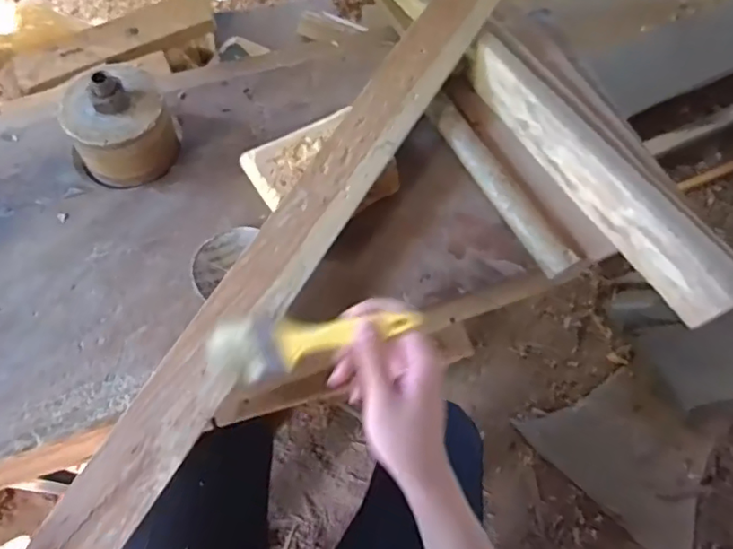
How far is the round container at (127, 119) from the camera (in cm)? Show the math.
Edges: (90, 71), (149, 183)
Actual size across the line of sight ≈ 12.9 cm
Size in the image = √((149 − 90)² + (183 − 71)²) = 127 px
Focal length ≈ 580 px
Depth = focal length × actual size ÷ size in the image = 580 × 12.9 ÷ 127 = 58.9 cm
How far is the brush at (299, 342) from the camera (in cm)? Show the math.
Edges: (207, 361), (419, 314)
Actual size across the line of sight ≈ 17.8 cm
Size in the image = √((419 − 207)² + (361 − 314)²) = 217 px
Depth = focal length × actual size ÷ size in the image = 580 × 17.8 ÷ 217 = 47.6 cm
